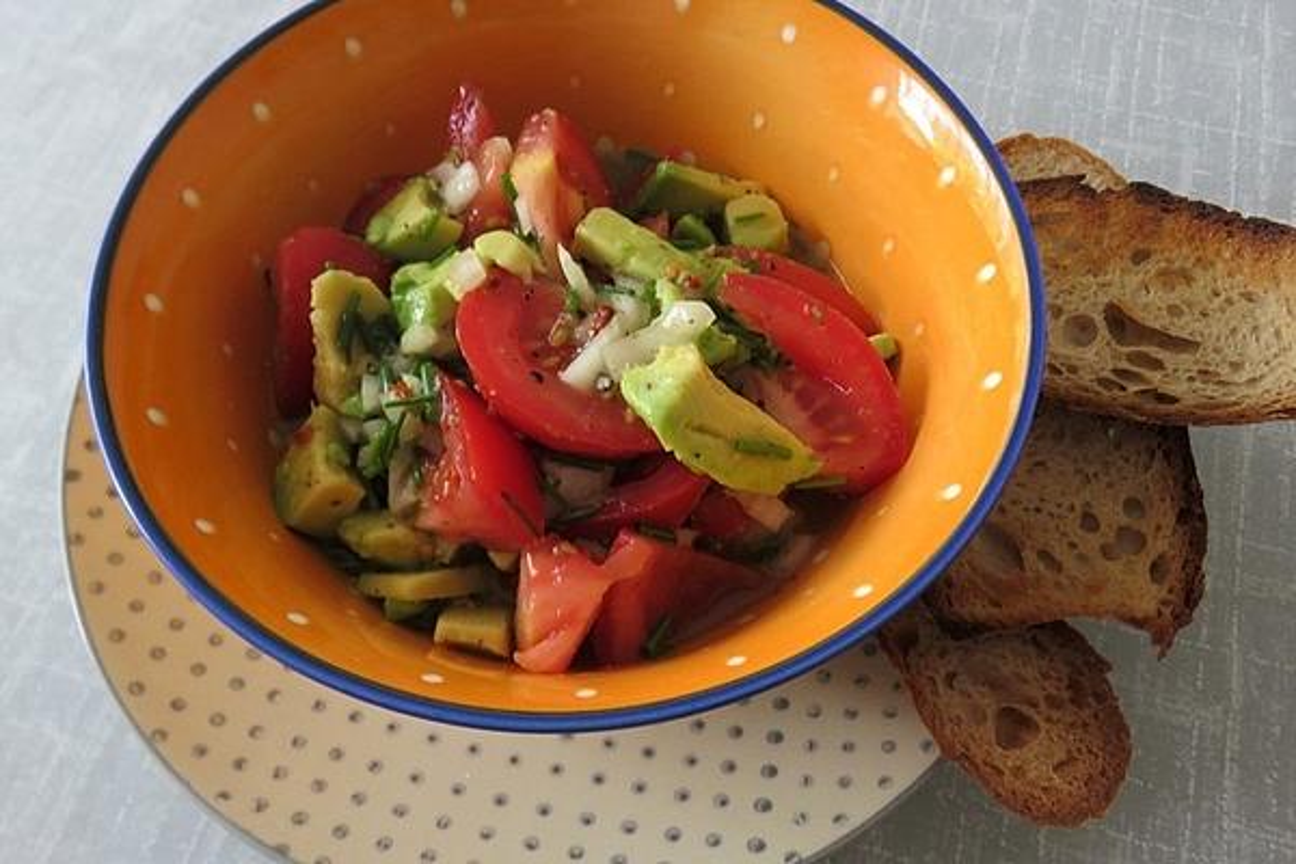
Q1. distance the tomato wedge near (826, 381) and the avocado chunk near (713, 424)
A1. 1.4 in

Q2. Could you tell me whether the avocado tomato salad would fit into a gap 12 in wide?
A2. yes

Q3. Does the avocado chunk near (713, 424) measure wider than 2 in across?
A3. no

Q4. The tomato wedge near (826, 381) width?
A4. 0.9 in

